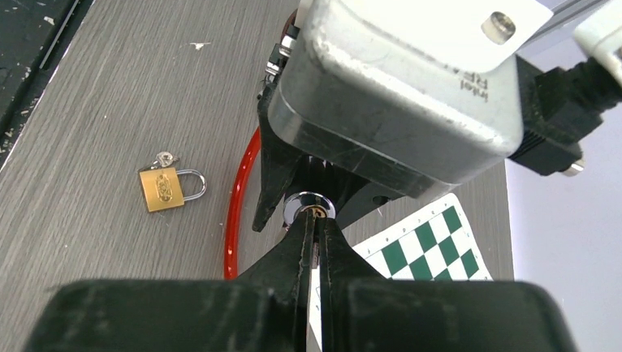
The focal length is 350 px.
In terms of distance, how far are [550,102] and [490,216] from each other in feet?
2.030

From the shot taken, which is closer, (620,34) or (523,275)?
(620,34)

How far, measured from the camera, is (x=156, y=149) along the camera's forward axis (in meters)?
0.336

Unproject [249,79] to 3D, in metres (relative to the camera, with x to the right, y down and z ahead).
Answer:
(-0.071, -0.112, 0.415)

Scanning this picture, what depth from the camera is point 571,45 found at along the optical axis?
0.681 m

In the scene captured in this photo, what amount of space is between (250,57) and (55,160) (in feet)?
0.755

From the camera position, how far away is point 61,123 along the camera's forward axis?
0.984ft

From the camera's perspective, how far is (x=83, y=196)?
29.3cm

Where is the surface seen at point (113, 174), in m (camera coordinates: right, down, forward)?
(-0.172, -0.001, 0.310)

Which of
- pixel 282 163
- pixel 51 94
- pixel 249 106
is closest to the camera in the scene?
pixel 282 163

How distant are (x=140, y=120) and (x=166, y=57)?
7.7 centimetres

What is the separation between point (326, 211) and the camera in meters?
0.162

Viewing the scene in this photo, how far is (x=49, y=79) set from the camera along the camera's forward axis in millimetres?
306

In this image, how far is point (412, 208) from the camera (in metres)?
0.507

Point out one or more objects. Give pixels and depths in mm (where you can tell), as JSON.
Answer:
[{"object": "padlock", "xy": [161, 188], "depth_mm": 317}, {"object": "cable", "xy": [231, 207]}]

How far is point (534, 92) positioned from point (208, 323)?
0.236 ft

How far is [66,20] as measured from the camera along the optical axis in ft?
1.068

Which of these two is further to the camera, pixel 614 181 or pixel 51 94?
pixel 614 181
